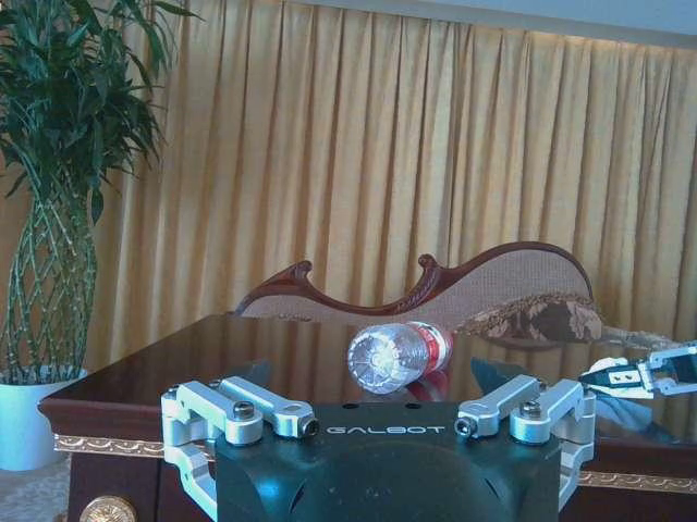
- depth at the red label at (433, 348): 46 centimetres.
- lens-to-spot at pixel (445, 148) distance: 248 centimetres.
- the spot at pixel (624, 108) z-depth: 261 centimetres.
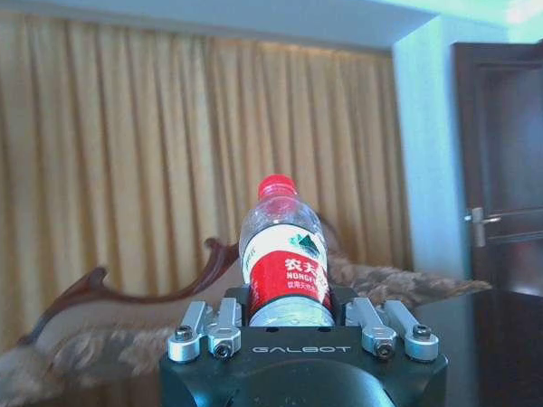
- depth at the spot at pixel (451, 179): 231 centimetres.
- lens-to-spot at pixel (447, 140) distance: 232 centimetres.
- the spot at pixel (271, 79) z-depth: 276 centimetres.
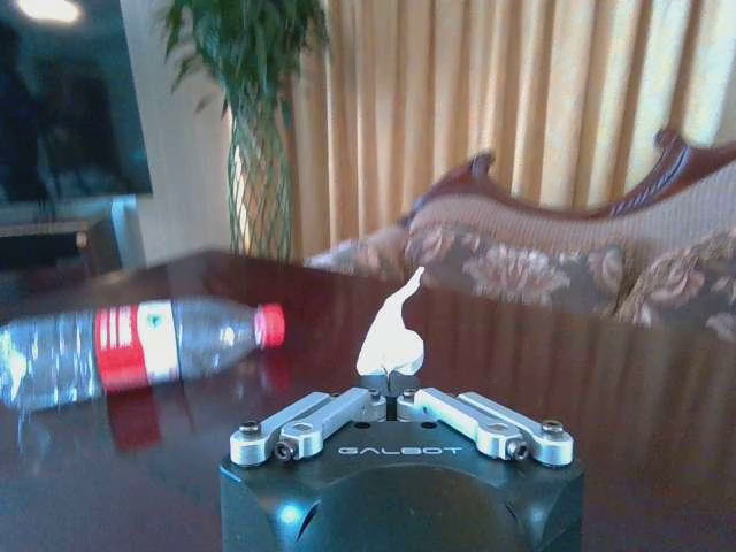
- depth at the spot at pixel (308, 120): 264 centimetres.
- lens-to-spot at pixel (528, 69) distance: 196 centimetres.
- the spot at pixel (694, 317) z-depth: 115 centimetres.
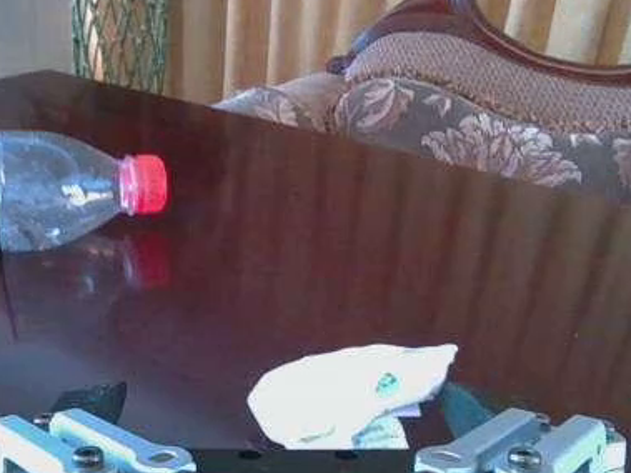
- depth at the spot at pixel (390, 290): 33 centimetres.
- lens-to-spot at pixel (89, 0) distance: 196 centimetres.
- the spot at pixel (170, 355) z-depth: 27 centimetres.
